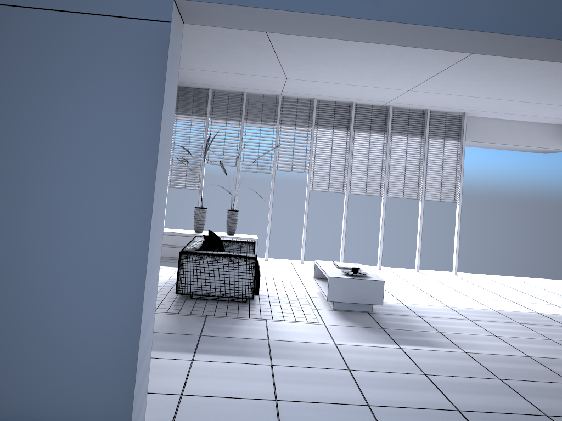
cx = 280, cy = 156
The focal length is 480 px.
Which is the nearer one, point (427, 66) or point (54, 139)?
point (54, 139)

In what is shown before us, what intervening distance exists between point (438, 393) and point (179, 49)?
2.93 m

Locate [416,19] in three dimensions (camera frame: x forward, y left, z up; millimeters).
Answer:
(2763, -773, 785)

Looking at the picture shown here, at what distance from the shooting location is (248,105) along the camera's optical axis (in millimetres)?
9216

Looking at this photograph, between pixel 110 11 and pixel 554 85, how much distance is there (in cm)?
614

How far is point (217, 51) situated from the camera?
6307 millimetres

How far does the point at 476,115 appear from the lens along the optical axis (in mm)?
9364

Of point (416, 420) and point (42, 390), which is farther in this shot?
point (416, 420)

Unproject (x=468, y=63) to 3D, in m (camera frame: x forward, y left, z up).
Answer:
(5.92, -2.30, 1.14)

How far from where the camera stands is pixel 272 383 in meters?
3.36

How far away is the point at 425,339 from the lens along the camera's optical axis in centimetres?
474

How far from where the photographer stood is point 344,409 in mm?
3054

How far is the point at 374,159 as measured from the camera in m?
9.14

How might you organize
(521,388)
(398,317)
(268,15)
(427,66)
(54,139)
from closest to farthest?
(268,15)
(54,139)
(521,388)
(398,317)
(427,66)

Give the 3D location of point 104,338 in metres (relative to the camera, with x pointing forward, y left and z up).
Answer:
(2.55, 0.93, -0.96)

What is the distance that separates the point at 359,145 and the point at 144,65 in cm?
684

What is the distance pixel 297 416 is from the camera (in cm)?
291

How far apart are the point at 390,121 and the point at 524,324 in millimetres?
4375

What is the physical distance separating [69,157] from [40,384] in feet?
3.91

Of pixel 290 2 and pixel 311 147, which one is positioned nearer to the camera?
pixel 290 2

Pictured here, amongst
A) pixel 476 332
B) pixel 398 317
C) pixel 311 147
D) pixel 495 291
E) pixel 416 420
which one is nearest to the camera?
pixel 416 420

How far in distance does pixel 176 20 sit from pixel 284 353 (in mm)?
2839

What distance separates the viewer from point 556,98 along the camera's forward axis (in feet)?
24.3
